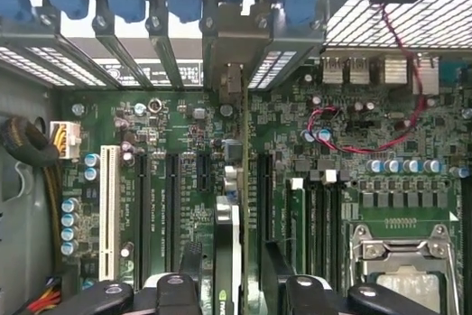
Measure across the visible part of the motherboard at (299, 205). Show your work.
Real size ≈ 27.2 cm
Edge pixels: (62, 207), (462, 204)
Size in pixels = √((462 - 62)² + (207 - 204)²) = 400 px
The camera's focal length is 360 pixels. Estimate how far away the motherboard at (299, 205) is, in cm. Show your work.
Depth = focal length · real size / size in pixels = 360 · 27.2 / 400 = 24.5 cm
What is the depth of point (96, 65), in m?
0.182
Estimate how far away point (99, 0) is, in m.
0.130
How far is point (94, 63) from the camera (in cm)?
17.8
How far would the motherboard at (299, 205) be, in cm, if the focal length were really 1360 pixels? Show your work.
Depth = focal length · real size / size in pixels = 1360 · 27.2 / 400 = 92.5 cm
